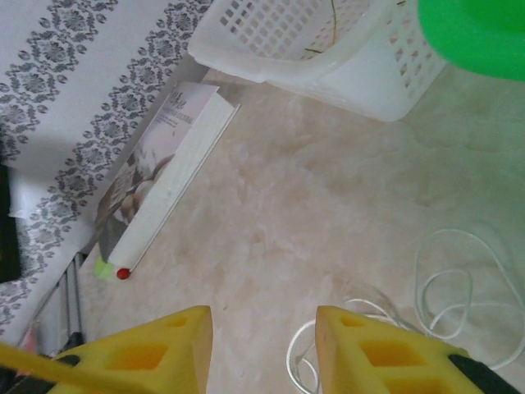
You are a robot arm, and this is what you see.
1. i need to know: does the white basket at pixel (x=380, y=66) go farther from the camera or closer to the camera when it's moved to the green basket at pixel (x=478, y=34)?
closer
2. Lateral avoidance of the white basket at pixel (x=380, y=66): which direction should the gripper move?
left
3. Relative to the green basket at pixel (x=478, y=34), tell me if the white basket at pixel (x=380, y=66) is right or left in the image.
left
